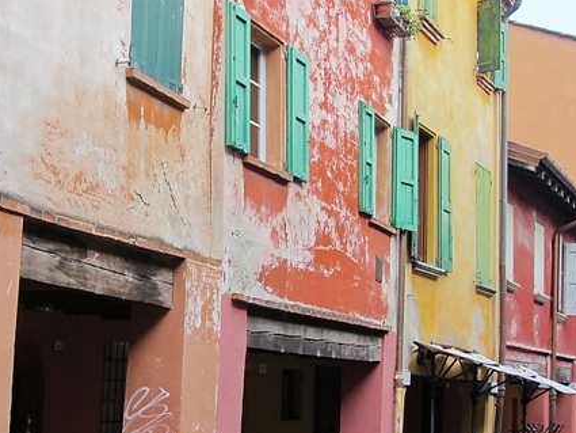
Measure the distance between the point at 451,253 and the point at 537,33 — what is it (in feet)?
50.0

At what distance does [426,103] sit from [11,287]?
31.3ft

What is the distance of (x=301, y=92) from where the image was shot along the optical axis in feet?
35.4

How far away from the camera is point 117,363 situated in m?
12.3

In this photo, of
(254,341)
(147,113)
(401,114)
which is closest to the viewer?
(147,113)

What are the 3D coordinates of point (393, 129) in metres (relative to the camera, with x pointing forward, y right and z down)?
(13.53, 1.30, -1.07)

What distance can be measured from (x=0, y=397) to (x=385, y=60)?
8232mm

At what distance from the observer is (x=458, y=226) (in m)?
16.2

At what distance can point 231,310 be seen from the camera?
936 cm

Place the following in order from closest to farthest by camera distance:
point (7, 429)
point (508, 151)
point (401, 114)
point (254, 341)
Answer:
point (7, 429)
point (254, 341)
point (401, 114)
point (508, 151)

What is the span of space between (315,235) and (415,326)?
11.5ft

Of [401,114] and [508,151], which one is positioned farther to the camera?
[508,151]

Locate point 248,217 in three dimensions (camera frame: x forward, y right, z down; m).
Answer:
(9.77, -0.36, 0.01)

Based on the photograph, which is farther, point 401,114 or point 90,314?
point 401,114

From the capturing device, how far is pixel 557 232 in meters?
23.0

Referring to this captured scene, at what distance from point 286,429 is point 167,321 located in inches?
326

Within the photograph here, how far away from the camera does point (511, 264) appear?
19.6 meters

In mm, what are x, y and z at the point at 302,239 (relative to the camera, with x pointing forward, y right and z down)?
(10864, 148, 232)

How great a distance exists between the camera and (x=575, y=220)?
2322cm

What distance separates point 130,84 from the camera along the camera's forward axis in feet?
26.2

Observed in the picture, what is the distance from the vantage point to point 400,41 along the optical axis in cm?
1405

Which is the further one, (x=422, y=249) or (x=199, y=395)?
(x=422, y=249)

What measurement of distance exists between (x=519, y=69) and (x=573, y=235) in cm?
643
